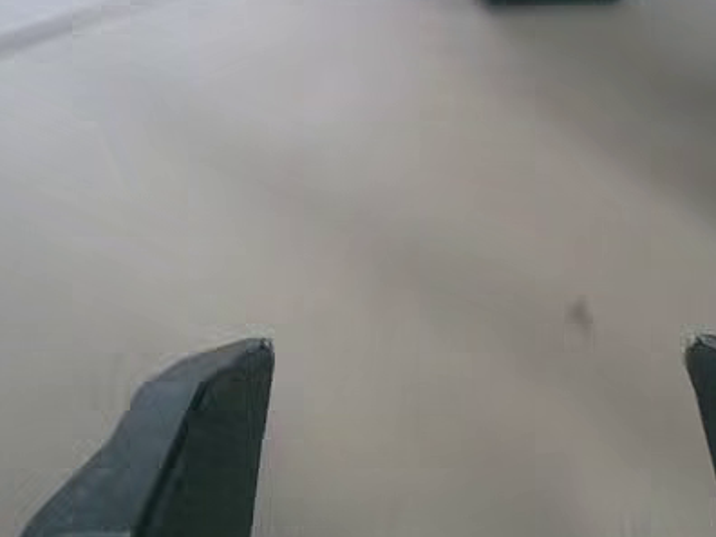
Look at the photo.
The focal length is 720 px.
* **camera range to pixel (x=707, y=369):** 9 cm
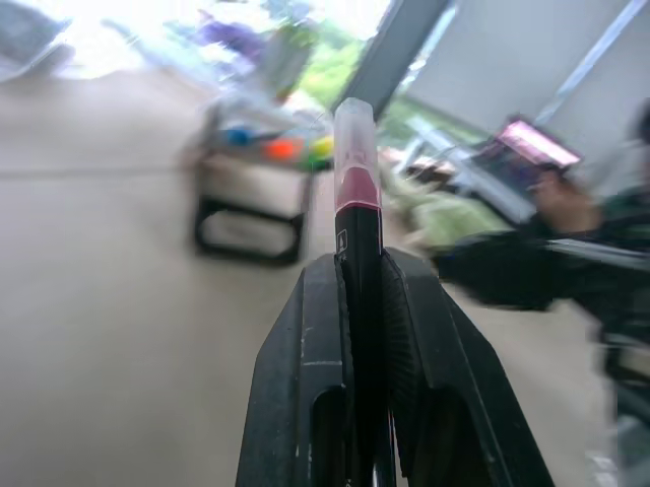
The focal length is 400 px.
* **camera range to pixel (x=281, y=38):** 49 cm
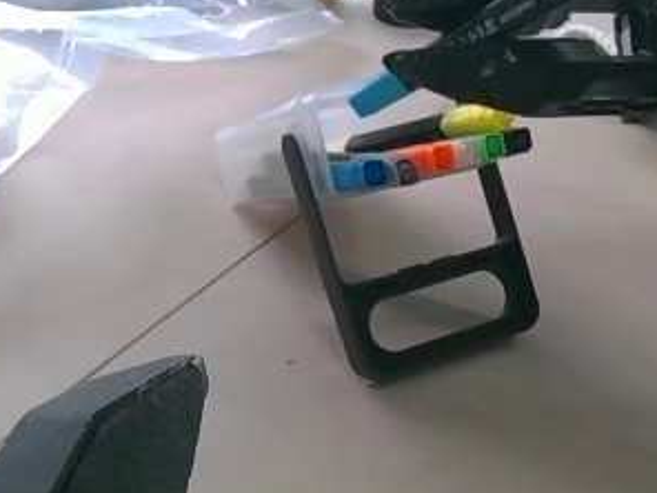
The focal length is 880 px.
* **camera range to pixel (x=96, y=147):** 44 cm
